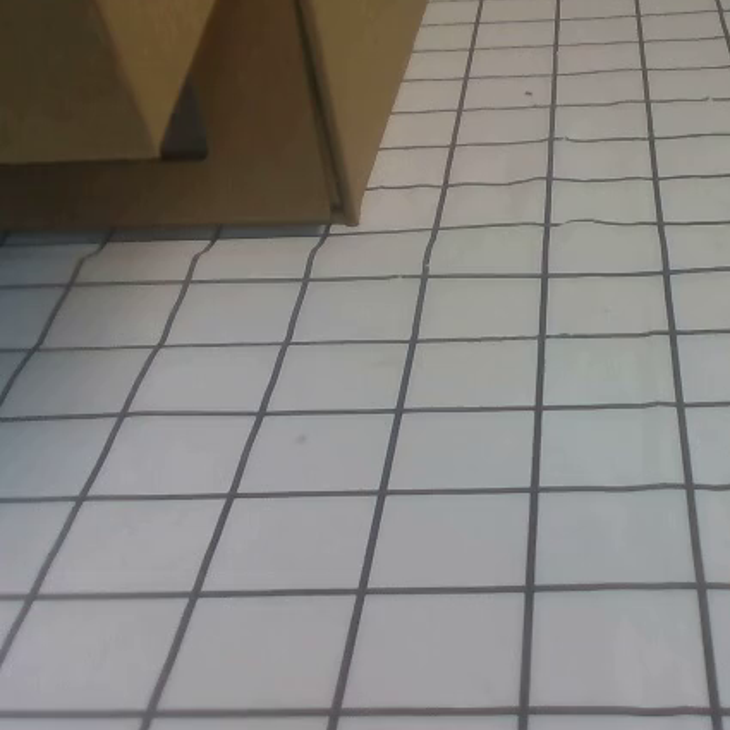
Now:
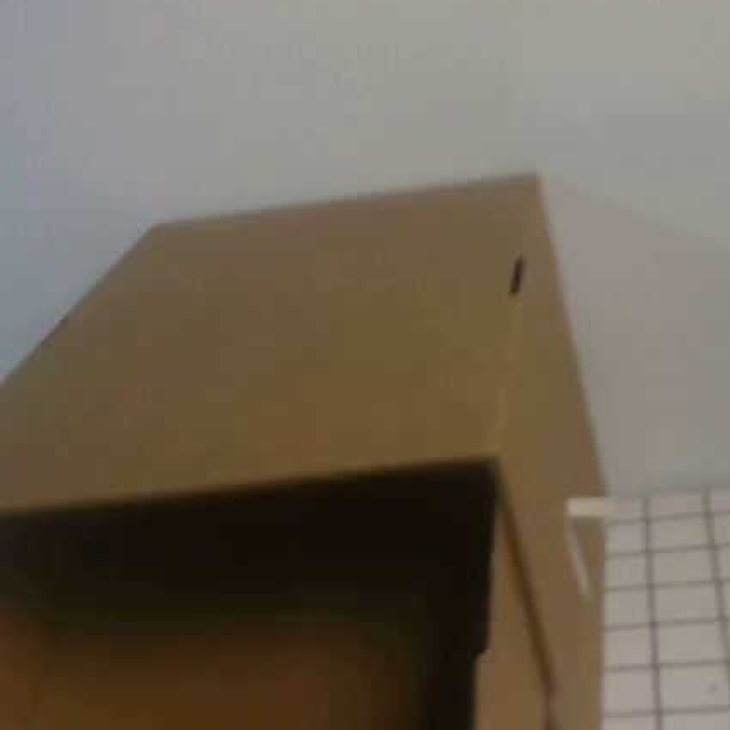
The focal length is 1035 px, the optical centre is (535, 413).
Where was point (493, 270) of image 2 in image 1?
out of view
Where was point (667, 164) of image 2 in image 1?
out of view
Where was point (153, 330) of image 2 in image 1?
out of view
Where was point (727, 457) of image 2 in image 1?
out of view
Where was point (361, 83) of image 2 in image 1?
out of view
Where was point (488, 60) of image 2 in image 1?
out of view
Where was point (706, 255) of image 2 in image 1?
out of view
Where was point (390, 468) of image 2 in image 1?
out of view
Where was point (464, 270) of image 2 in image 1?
out of view
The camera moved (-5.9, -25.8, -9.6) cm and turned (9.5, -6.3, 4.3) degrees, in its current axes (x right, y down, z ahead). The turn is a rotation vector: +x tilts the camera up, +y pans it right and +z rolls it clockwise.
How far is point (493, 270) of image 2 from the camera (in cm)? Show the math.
In image 1: out of view, so can't triangulate
Estimated depth ≈ 58.5 cm
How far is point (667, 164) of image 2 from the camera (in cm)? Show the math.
In image 1: out of view, so can't triangulate
Estimated depth ≈ 69.1 cm
